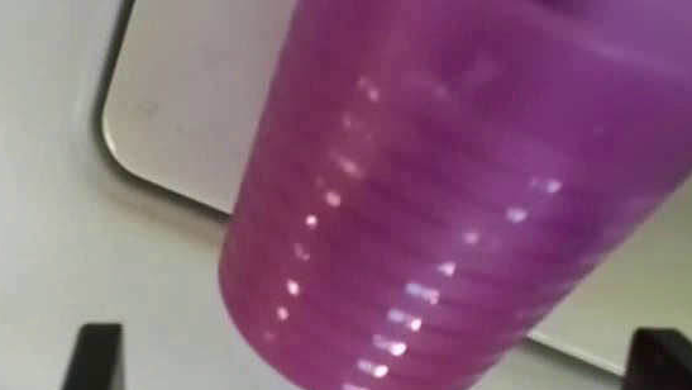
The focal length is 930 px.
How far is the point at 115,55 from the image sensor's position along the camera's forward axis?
0.706 ft

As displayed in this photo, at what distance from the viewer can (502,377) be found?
0.23 m

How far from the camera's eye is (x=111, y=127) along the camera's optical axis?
0.22m

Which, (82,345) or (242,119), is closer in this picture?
(82,345)

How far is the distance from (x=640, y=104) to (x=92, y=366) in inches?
3.30

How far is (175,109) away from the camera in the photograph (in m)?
0.21

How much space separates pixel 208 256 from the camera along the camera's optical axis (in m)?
0.22

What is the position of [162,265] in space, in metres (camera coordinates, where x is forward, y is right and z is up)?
(0.224, -0.045, -0.017)

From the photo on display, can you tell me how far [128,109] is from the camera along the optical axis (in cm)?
21.6

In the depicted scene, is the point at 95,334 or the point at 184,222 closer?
the point at 95,334

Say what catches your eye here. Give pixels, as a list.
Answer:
- purple cup (467, 166)

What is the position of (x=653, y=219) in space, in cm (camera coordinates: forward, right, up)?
(21.2, 6.5, -0.6)

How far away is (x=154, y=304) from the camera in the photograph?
227 mm

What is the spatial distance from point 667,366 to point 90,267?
0.443 feet

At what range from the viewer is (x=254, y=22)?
0.21m

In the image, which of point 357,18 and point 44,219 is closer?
point 357,18

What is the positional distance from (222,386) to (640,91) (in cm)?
13.8
